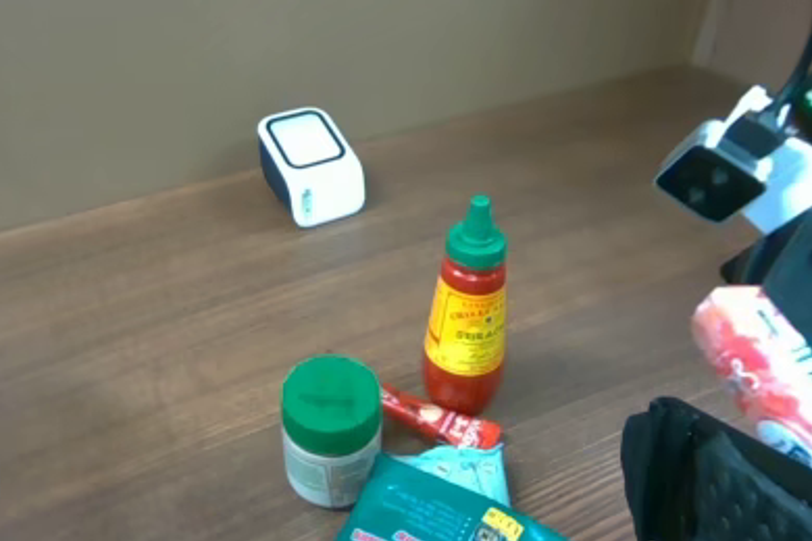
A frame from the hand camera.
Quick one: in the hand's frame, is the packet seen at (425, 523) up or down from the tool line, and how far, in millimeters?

down: 274 mm

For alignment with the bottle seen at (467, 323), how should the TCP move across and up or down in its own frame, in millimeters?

right: 104 mm, then down: 216 mm

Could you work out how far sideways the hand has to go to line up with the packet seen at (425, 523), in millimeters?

right: 63 mm

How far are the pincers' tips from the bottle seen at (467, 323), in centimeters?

39.4 cm

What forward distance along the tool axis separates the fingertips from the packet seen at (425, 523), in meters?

0.198 m

